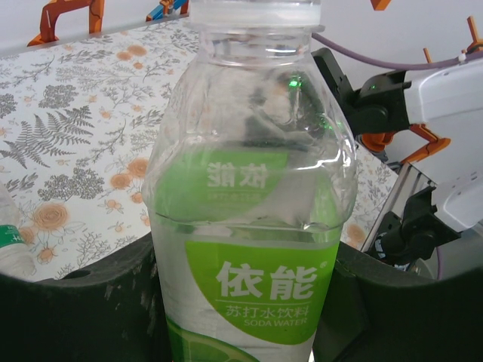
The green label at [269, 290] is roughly 3.5 centimeters across.
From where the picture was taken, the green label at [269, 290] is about 8.1 centimeters away.
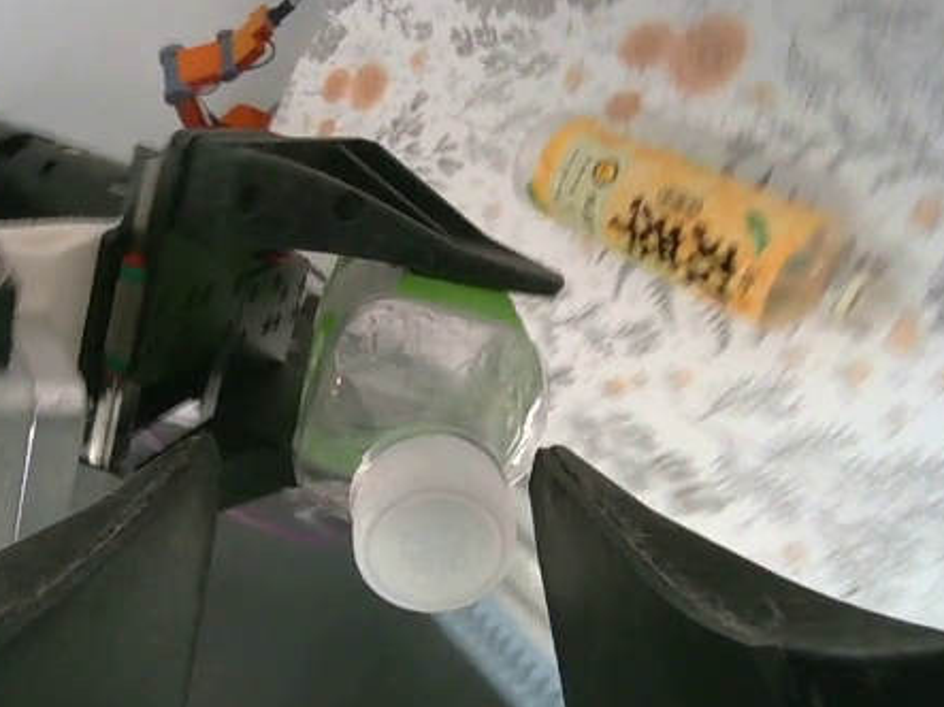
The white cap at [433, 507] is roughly 3.1 centimeters across.
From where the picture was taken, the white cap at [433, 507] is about 15.6 centimeters away.
